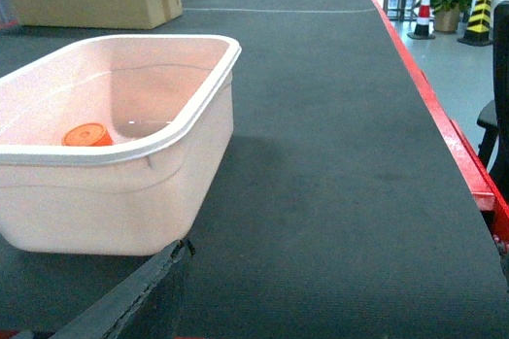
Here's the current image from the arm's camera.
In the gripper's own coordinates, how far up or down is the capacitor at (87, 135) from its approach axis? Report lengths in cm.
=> down by 11.9cm
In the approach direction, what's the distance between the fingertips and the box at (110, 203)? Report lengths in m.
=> 0.188m
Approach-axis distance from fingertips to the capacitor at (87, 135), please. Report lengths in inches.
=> 12.1in
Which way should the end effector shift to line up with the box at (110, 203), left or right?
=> left
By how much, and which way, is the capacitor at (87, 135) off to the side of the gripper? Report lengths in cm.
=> left by 26.1cm
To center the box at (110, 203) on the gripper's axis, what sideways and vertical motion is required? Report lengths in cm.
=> left by 18.2cm / down by 12.4cm
